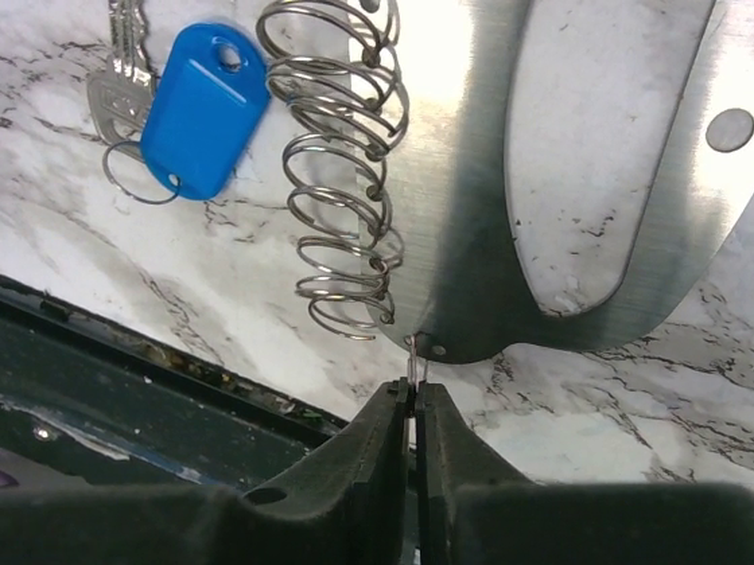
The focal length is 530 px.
Q: How wide does the hand have to open to take the blue-headed key at x=210, y=101? Tell me briefly.
A: Looks like 0.024 m.
Q: Estimate the distance from the camera to the shiny steel plate at x=462, y=295. Tell me briefly.
A: Close to 0.141 m.
Q: How far back from the lens is the blue-headed key at x=210, y=101? Tell me briefly.
A: 0.121 m from the camera.
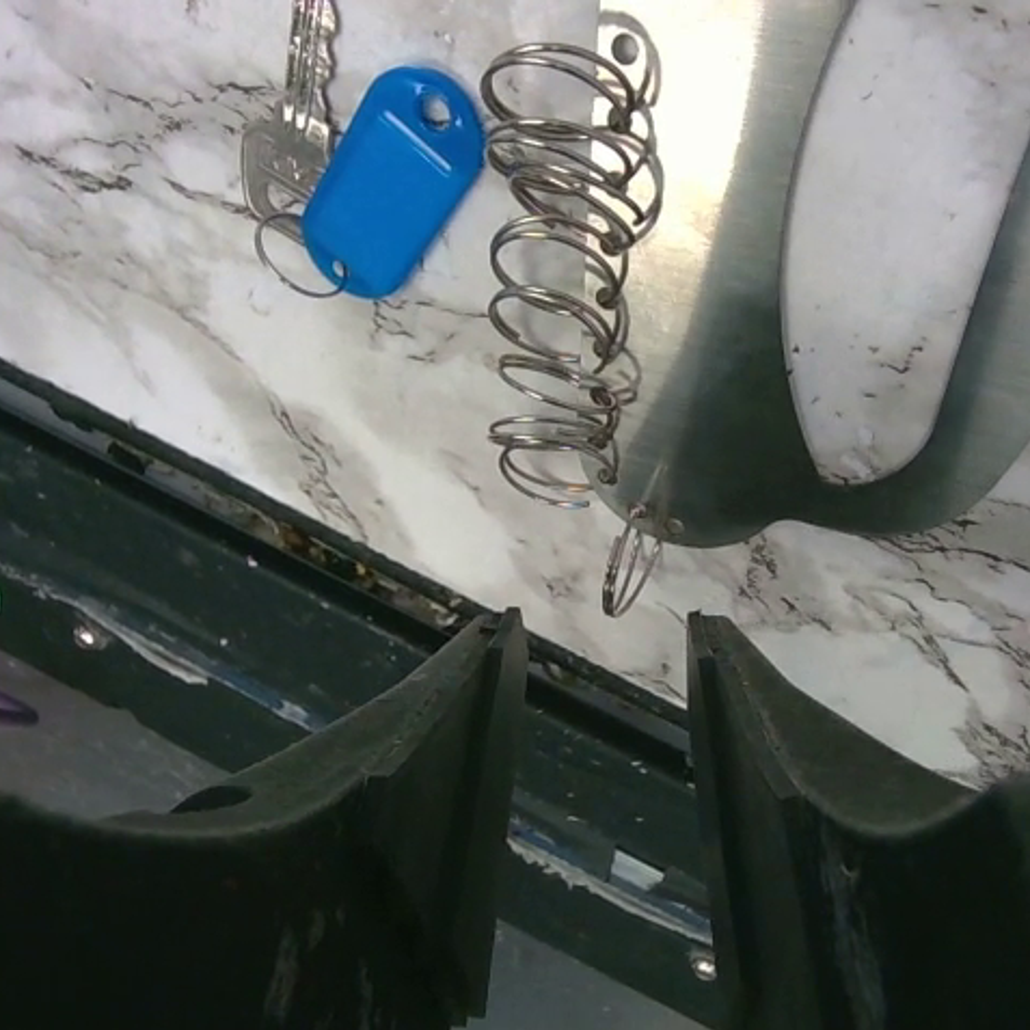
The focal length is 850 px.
Q: Estimate the distance from the camera to the blue-headed key at x=409, y=156. Tell me briefly.
A: Close to 0.148 m.
Q: How far back from the lens is the shiny steel plate at x=717, y=463? Tell me briefly.
A: 0.166 m from the camera.
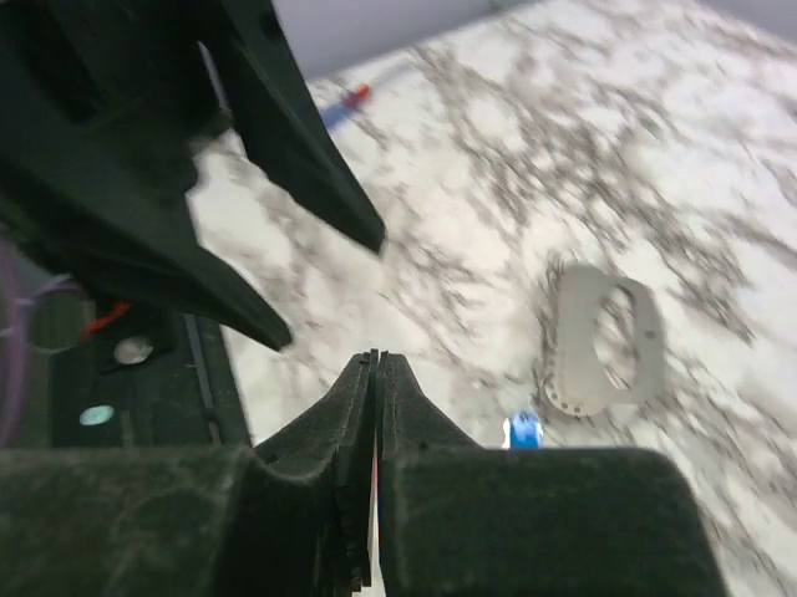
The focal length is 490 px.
Q: Estimate the distance from the camera to the perforated metal plate at x=585, y=391. Tell me briefly.
A: Close to 0.366 m.
